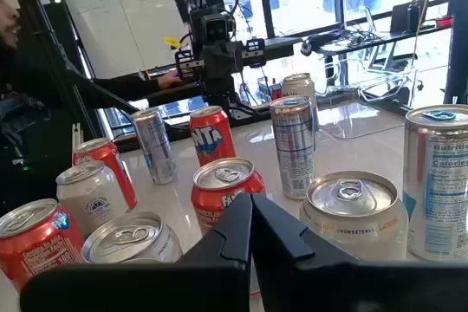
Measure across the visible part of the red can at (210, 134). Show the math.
Real size ≈ 6.3 cm
Edge pixels: (193, 139), (230, 129)
Apparent size = √((230 − 193)² + (139 − 129)²) = 38 px
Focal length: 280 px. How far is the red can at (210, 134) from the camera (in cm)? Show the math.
Distance = focal length × real size / apparent size = 280 × 6.3 / 38 = 46.4 cm
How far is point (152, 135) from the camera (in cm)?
50.2
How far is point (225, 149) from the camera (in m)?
0.469
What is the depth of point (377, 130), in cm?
52.2
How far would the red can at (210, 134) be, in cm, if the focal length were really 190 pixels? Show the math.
Distance = focal length × real size / apparent size = 190 × 6.3 / 38 = 31.5 cm
